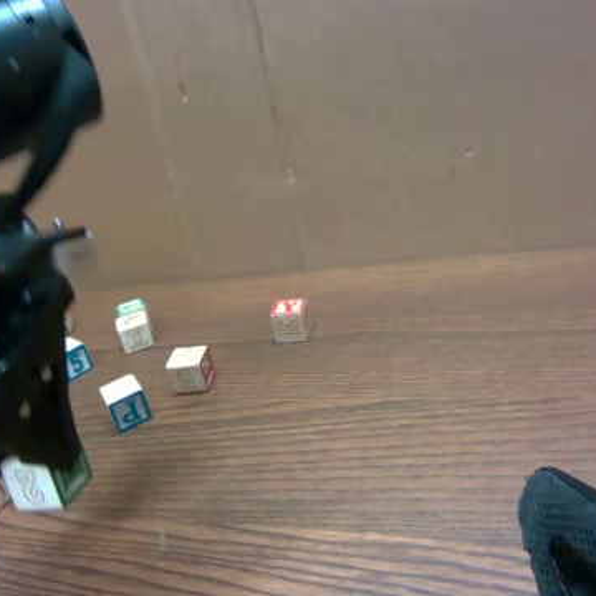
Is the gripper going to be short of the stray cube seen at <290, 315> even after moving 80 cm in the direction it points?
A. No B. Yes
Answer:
A
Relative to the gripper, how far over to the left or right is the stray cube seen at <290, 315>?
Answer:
right: 2.0 cm
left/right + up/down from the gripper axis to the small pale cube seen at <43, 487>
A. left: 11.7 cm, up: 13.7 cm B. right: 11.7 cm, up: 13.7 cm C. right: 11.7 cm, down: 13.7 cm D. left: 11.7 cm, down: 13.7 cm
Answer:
D
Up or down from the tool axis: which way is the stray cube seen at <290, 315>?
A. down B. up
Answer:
A
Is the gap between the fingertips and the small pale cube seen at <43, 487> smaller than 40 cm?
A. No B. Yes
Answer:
B
